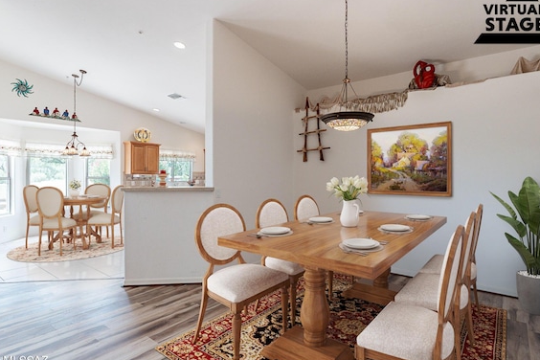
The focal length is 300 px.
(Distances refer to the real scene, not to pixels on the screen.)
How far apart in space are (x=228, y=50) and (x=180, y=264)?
8.25 feet

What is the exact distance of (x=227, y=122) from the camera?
3.43 m

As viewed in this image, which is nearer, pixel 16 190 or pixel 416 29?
pixel 416 29

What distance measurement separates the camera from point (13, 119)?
5332 mm

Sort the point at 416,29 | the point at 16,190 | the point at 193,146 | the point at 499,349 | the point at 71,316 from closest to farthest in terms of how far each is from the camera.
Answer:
the point at 499,349, the point at 71,316, the point at 416,29, the point at 16,190, the point at 193,146

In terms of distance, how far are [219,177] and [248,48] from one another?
172 centimetres

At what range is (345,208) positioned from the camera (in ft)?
7.92

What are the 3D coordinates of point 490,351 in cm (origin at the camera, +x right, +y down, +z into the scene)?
(151, 117, 203)

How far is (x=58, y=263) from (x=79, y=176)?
3.44m

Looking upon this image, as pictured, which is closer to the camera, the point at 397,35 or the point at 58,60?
the point at 397,35

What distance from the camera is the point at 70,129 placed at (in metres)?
6.46

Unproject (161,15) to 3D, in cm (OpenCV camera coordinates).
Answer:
(-121, -183, 326)

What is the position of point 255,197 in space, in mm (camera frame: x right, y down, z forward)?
(-194, 229, 3869)

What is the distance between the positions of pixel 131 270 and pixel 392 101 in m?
3.71

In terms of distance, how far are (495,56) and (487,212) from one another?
1788 mm

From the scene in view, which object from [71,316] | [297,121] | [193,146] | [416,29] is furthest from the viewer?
[193,146]

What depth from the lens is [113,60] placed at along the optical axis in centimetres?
463

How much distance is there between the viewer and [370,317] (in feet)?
8.29

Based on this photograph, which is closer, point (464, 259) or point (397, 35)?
point (464, 259)

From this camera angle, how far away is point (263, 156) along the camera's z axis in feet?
13.3

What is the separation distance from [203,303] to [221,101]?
2175 mm

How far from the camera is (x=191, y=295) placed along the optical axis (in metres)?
3.00

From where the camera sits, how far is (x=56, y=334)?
7.39 feet
